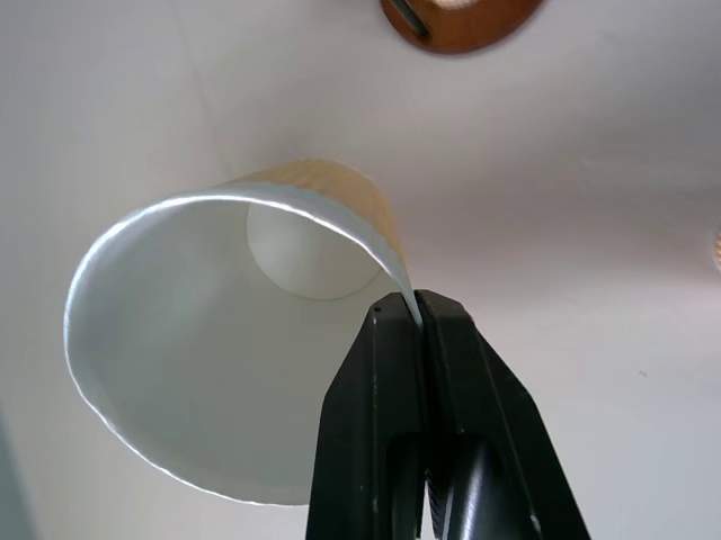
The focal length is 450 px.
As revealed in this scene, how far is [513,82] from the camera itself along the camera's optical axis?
0.818ft

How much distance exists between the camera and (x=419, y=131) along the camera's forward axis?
0.898 feet

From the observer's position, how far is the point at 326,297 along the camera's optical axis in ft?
0.593

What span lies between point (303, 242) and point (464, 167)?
0.136 m

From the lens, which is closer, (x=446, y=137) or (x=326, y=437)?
(x=326, y=437)

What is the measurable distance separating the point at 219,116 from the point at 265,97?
43 mm

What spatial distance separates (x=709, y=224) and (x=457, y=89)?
15.1 cm

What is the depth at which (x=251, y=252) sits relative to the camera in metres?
0.176

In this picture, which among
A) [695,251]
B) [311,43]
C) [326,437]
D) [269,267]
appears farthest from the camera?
[311,43]

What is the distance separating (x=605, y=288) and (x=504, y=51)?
5.75 inches

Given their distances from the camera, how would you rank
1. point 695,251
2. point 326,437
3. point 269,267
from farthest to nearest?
point 695,251, point 269,267, point 326,437

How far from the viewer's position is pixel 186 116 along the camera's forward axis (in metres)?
0.340

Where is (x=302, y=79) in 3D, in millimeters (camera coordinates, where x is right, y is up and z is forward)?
(-40, 130, 296)

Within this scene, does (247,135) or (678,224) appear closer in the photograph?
(678,224)

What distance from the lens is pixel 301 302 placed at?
180 mm

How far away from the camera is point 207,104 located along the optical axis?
33.1cm

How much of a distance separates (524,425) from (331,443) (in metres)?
0.027

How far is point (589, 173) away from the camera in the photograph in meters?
0.242

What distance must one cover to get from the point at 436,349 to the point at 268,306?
0.112 m

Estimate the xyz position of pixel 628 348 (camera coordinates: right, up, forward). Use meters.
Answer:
(0.150, -0.043, 0.247)

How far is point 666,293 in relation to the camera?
0.235 metres

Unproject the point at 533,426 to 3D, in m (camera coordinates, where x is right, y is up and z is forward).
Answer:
(0.024, -0.022, 0.061)

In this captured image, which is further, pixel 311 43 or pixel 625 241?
pixel 311 43
